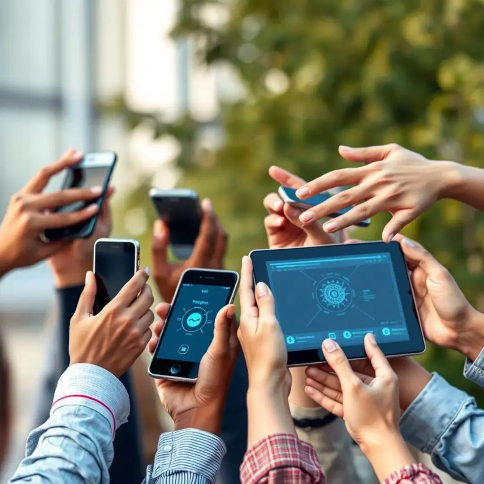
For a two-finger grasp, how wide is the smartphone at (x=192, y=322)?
Around 0.06 m.
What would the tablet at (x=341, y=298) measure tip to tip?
Around 0.22 m.
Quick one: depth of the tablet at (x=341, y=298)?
Around 1.25 m.
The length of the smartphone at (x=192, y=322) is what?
Around 0.16 m.
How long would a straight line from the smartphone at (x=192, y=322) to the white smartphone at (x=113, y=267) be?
Around 0.13 m.
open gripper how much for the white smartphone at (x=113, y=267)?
Around 0.05 m.
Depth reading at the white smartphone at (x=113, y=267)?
Around 1.24 m.
